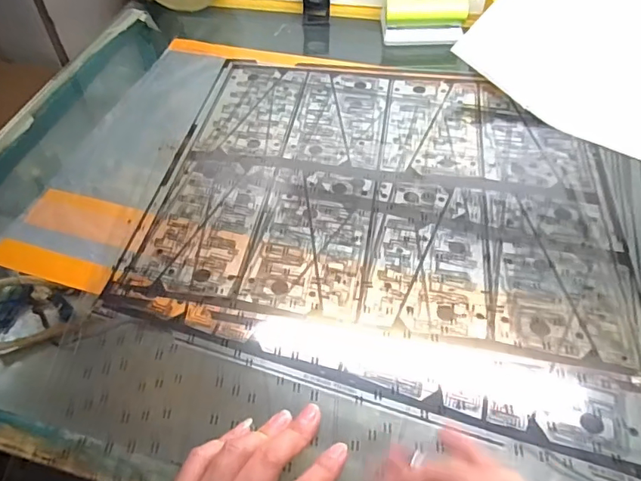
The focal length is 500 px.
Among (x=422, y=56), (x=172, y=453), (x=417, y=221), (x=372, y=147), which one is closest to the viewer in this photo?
(x=172, y=453)

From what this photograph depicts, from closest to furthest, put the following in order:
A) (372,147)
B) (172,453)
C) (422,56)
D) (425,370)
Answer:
(172,453) → (425,370) → (372,147) → (422,56)

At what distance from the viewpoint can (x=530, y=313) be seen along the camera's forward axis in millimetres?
390

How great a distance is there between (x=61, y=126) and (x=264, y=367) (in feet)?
1.606

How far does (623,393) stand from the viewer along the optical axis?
0.354 metres

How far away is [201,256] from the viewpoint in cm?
42.5

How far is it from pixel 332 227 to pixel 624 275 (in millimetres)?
233

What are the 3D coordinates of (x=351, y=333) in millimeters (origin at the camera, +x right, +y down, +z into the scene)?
(22, 68, 379)

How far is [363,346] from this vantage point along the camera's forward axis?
373 millimetres

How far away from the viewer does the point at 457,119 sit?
53.6cm

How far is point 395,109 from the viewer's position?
0.548m

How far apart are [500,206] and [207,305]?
27.1 centimetres

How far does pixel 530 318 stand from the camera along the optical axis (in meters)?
0.388

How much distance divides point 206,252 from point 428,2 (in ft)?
1.419

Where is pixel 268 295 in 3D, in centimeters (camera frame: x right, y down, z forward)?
(-4.2, 4.3, 40.0)

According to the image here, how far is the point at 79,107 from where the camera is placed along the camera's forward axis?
0.659 meters

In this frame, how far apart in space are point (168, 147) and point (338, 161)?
181 mm

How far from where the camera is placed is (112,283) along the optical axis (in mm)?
407

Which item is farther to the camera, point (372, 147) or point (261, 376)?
point (372, 147)

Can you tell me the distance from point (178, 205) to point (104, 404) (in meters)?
0.187

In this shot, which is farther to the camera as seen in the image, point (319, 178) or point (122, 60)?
point (122, 60)

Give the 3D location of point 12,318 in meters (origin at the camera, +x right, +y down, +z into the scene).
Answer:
(-0.366, 0.093, 0.574)
